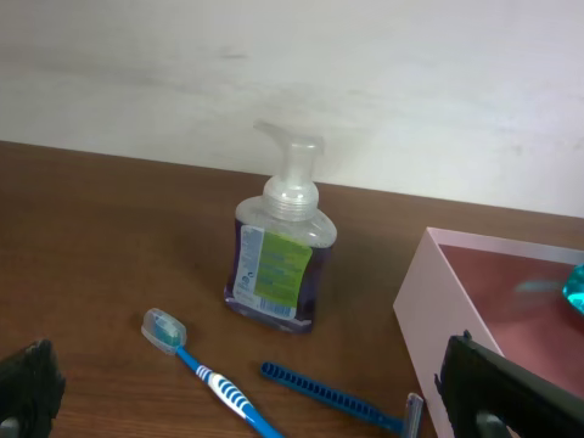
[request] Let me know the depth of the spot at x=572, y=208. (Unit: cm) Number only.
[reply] 70.1
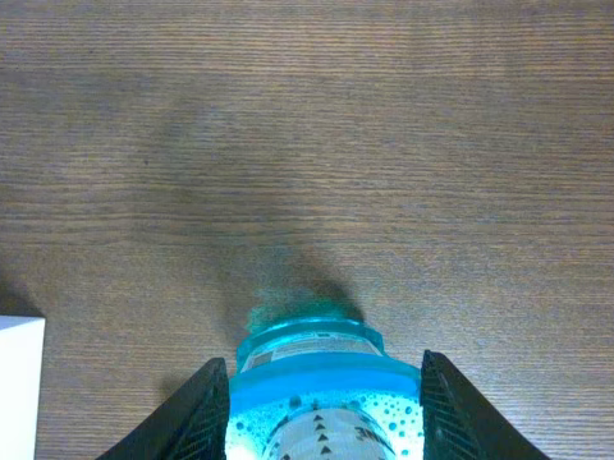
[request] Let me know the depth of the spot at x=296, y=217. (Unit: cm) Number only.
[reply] 24.9
